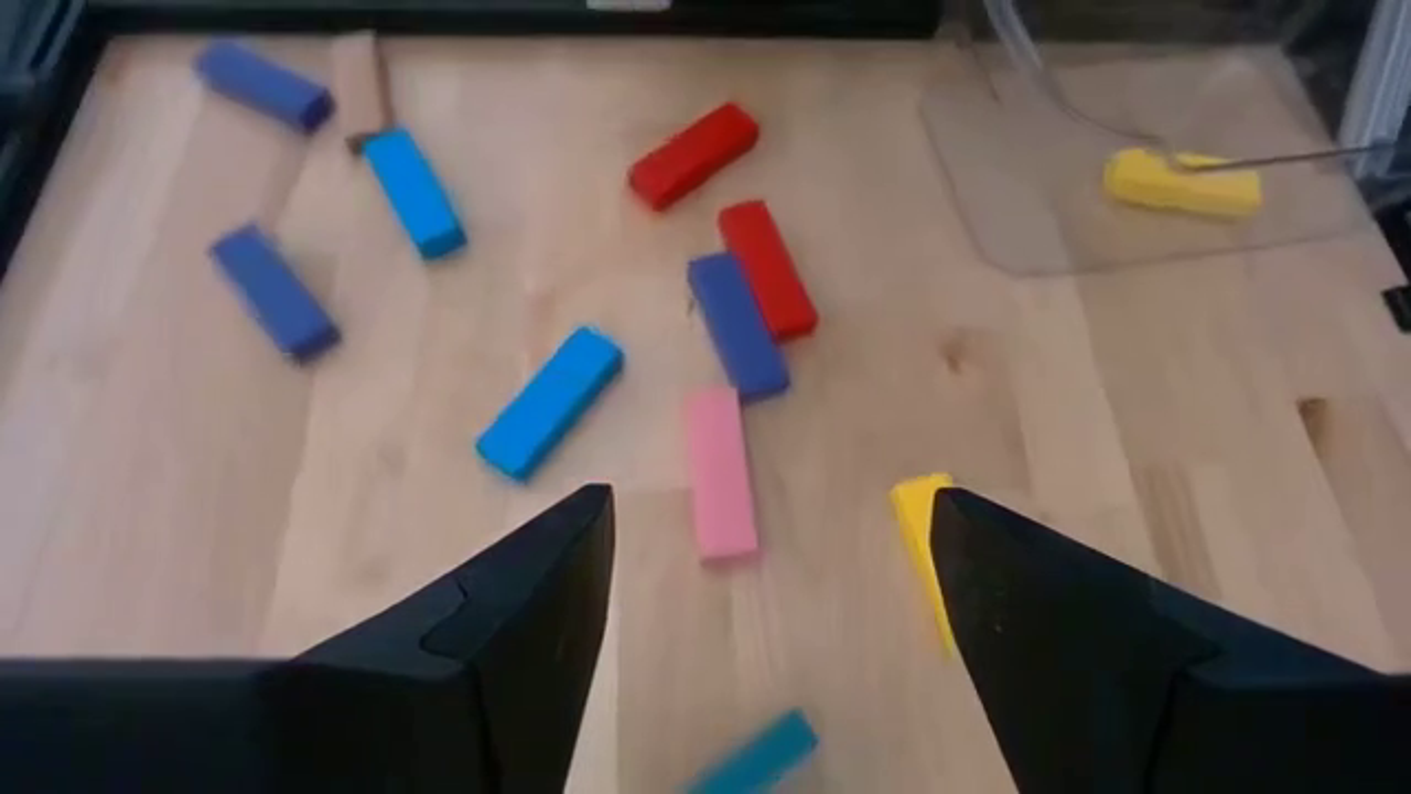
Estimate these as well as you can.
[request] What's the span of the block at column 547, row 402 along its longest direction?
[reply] About 8 cm
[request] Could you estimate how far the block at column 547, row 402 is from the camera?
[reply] About 31 cm
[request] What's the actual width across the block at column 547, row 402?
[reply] About 3 cm
